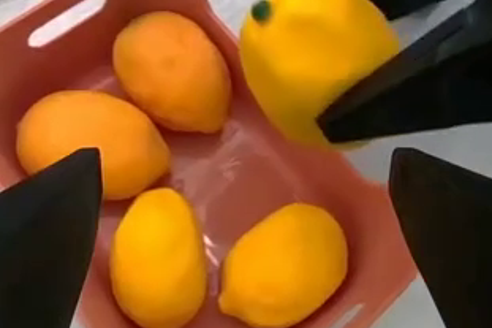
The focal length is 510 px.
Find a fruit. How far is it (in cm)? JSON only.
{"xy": [75, 119], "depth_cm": 25.6}
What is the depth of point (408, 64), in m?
0.145
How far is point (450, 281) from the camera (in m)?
0.087
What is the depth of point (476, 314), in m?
0.080
